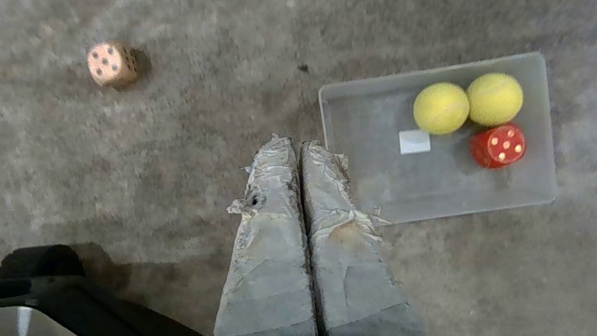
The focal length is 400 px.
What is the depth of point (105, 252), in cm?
59.2
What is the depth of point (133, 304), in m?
0.59
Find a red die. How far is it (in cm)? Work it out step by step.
Position in the image: (499, 143)
Endpoints: (491, 129), (505, 166)
Size in the image = sqrt((505 - 491)^2 + (166 - 129)^2) = 40 px
Physical size ≈ 5.0 cm
Depth = focal length * physical size / size in the image = 400 * 5.0 / 40 = 50.0 cm
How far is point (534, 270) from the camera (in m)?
0.56
